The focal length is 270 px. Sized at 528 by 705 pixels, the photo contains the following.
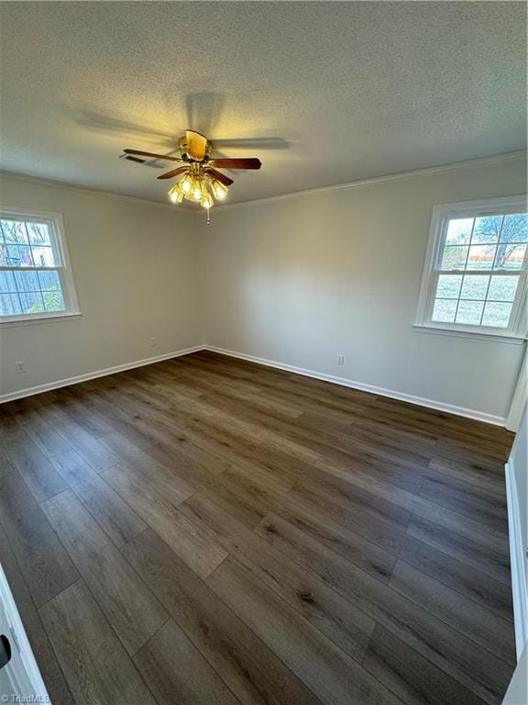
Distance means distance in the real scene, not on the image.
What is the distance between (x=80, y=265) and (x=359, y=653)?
445 cm

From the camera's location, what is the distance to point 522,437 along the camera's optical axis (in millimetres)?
1979

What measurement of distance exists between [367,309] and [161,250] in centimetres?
334

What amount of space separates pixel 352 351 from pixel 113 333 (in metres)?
3.48

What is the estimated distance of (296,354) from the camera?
417 centimetres

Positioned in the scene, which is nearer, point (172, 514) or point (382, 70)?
point (382, 70)

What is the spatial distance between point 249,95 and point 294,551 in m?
2.66

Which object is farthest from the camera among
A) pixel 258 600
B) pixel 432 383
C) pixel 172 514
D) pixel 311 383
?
pixel 311 383

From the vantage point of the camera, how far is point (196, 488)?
1.99 metres

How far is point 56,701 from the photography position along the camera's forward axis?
990mm

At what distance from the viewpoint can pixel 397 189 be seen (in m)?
2.93

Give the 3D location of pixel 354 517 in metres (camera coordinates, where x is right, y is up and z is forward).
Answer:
(0.59, -1.07, 1.77)

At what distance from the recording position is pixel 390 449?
2443mm

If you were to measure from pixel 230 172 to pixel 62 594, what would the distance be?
3.56 m

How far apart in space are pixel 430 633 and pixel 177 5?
2.81m

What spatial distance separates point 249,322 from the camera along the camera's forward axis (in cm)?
463

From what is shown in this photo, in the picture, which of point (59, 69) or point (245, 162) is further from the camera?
point (245, 162)

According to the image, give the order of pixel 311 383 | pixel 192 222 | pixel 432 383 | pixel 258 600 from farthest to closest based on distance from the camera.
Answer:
pixel 192 222 > pixel 311 383 > pixel 432 383 > pixel 258 600

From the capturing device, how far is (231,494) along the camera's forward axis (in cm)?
195

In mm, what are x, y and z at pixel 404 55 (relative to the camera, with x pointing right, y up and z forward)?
(672, 1417, 1305)

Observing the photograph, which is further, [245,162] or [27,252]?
[27,252]

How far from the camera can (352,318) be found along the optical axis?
3531mm

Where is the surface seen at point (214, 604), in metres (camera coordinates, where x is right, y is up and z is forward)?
(-0.23, -1.20, 1.30)
